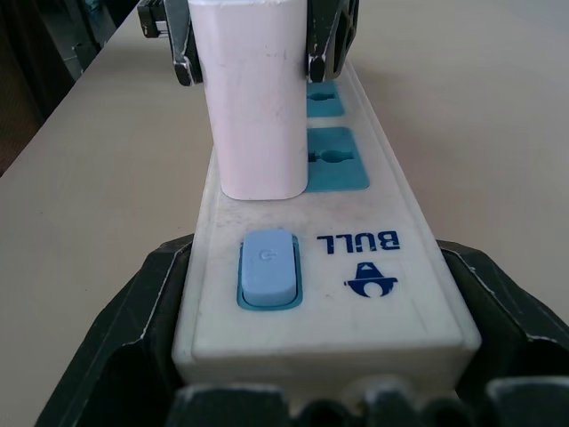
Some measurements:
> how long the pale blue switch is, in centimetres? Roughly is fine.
Approx. 2 cm.
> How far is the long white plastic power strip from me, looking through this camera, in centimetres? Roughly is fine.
Approx. 9 cm.
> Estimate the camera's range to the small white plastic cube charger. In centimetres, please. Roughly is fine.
Approx. 8 cm.
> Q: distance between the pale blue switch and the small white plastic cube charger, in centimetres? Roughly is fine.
Approx. 4 cm.
